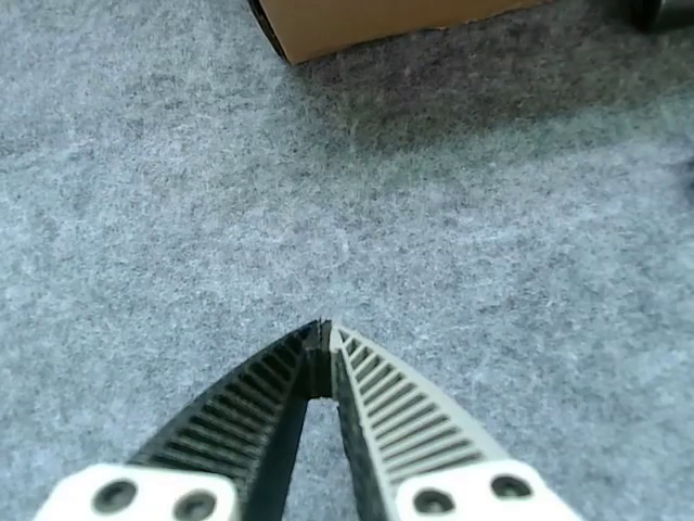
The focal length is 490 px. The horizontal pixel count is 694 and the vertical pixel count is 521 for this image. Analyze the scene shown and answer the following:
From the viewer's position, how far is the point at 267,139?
5.81 inches

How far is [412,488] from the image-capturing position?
0.072 meters

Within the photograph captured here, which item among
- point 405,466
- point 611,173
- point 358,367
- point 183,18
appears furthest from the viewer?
point 183,18

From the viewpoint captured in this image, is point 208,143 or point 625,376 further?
point 208,143

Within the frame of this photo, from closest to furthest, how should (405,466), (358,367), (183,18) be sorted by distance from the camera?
(405,466) < (358,367) < (183,18)

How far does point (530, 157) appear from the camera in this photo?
13.6cm

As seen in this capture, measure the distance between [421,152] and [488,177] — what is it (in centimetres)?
2.0

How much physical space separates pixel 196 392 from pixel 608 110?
0.138 metres

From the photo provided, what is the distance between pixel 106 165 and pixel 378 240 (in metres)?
0.088

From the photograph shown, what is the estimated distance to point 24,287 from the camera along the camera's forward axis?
0.490 feet

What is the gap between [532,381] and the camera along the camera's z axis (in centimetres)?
12.7

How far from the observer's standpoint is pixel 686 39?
0.447 feet

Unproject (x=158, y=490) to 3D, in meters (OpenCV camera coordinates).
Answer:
(-0.026, 0.034, 0.072)

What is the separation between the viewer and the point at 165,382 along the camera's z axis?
0.139 metres

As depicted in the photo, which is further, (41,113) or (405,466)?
(41,113)

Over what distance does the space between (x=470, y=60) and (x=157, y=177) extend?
0.099m

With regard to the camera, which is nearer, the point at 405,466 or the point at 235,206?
the point at 405,466

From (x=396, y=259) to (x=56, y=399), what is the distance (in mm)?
106

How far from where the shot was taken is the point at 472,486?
0.238ft

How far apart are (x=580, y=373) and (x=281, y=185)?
96 mm

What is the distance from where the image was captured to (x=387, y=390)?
0.099 meters

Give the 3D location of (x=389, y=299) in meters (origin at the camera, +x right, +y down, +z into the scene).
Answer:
(0.014, 0.012, 0.135)

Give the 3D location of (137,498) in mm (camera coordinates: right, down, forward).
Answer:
(-29, 35, 70)
